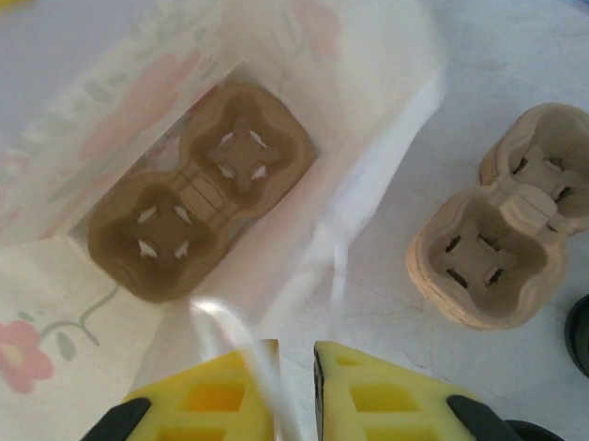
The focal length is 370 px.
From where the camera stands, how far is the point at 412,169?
416 mm

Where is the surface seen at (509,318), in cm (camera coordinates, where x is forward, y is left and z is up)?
(28.9, -16.9, -7.7)

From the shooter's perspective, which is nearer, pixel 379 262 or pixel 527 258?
pixel 527 258

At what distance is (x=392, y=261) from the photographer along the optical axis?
38.9cm

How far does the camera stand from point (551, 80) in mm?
435

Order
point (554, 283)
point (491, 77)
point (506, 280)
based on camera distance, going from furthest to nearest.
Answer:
point (491, 77), point (506, 280), point (554, 283)

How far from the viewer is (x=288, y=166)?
0.281 m

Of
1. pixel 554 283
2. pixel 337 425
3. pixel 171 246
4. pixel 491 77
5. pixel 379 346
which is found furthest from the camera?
pixel 491 77

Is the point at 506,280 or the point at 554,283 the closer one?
the point at 554,283

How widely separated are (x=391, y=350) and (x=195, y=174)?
25.5 centimetres

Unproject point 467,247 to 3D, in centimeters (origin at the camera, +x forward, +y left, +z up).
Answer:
(34.3, -16.1, -2.5)

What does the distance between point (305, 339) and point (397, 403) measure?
0.314 metres

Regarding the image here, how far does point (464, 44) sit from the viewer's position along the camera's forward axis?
457 mm

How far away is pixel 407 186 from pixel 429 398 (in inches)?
14.49

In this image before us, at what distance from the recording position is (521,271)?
0.316 m

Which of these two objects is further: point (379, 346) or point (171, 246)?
point (379, 346)

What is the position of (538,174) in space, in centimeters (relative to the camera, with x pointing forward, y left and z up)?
(35.5, -23.6, 4.4)

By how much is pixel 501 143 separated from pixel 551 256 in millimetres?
104

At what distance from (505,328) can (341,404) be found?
28.1 centimetres

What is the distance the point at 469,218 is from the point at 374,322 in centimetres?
13.6

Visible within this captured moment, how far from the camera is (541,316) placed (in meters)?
0.364

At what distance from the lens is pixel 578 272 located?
0.373 metres

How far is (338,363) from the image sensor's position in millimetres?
77
